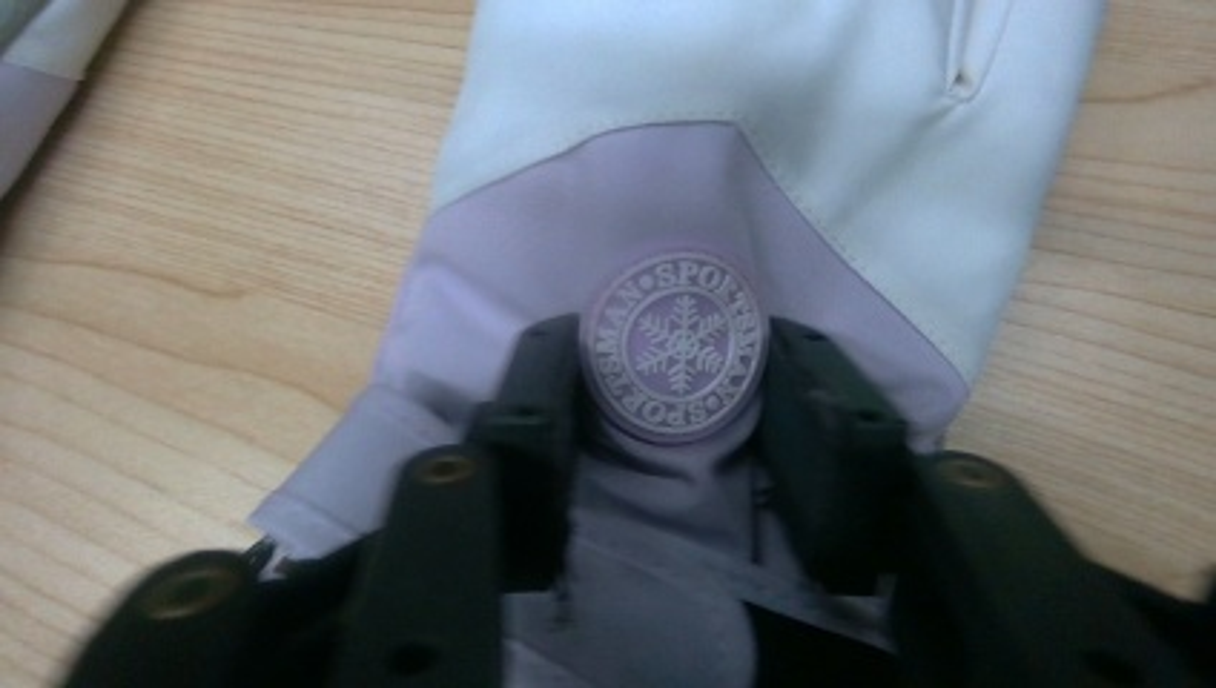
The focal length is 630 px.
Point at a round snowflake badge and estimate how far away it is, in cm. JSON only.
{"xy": [672, 325], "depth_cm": 9.1}
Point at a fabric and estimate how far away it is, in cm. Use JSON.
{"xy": [815, 141], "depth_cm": 11.4}
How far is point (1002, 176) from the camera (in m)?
0.106
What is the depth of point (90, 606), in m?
0.124
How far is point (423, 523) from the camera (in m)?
0.061
